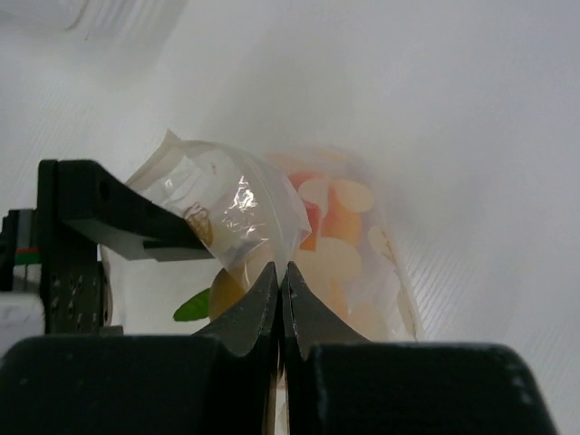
**Measure the spot at (306, 310) to the spot at (117, 289), straight line. Use m.**
Roughly 0.285 m.

**Is it more than 0.2 m from the camera to the spot at (491, 319)?**
Yep.

**Does the gap between the lens and the spot at (117, 289) exceed 0.6 m?**
Nope.

